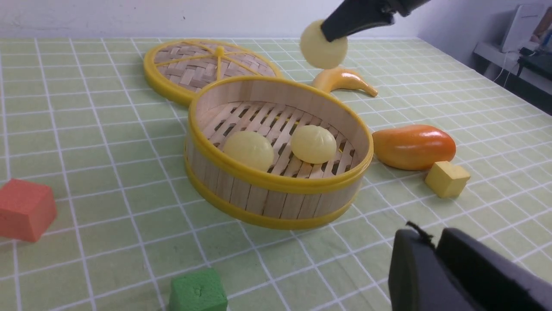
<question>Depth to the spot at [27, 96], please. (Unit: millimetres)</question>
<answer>498 millimetres from the camera.</answer>
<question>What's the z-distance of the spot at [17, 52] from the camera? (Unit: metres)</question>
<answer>Estimated at 0.584 metres.</answer>
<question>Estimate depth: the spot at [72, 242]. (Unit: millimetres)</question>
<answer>I'd say 342 millimetres.</answer>
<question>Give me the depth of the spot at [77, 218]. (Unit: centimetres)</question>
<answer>Around 36.4 centimetres.</answer>
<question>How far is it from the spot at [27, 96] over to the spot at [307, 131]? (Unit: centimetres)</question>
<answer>35.9 centimetres or so.</answer>
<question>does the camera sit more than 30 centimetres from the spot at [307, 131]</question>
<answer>yes</answer>
